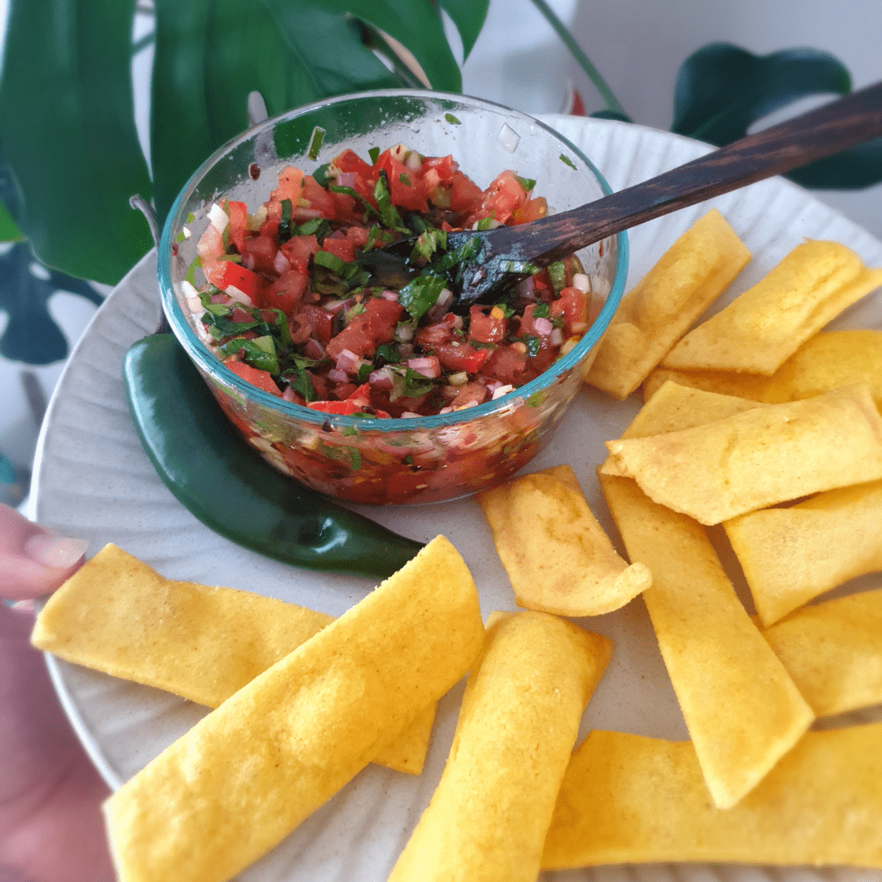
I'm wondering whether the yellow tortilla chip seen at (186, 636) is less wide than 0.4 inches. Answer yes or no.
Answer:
No
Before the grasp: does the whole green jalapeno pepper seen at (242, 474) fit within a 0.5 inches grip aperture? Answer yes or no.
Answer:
No
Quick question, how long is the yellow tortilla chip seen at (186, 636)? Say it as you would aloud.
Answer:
Four inches
